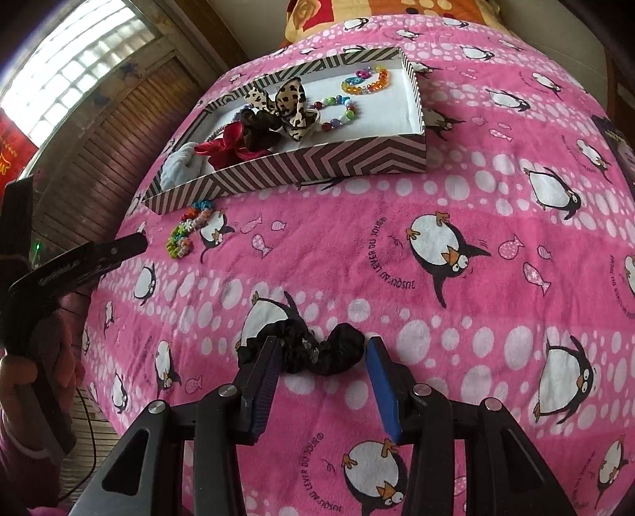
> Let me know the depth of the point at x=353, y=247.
156 mm
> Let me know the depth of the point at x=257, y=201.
206 mm
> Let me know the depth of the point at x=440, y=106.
177 mm
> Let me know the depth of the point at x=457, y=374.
106 mm
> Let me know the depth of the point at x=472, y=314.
114 mm
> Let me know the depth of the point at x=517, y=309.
104 mm
